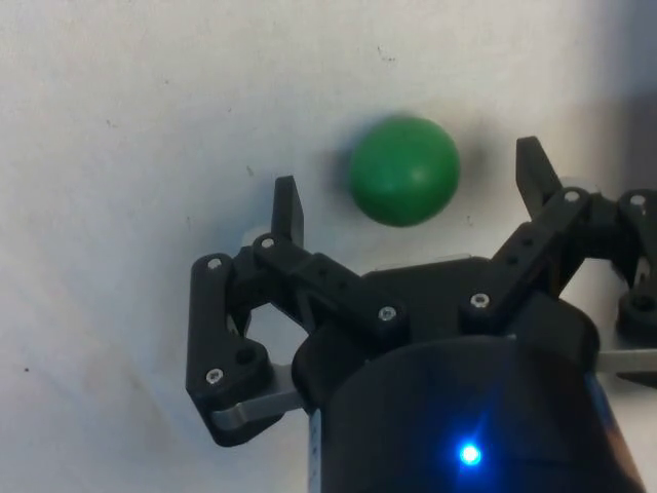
What's the camera depth reading for the green ball? approximately 228mm
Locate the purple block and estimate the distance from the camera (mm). no purple block in view
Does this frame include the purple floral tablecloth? no
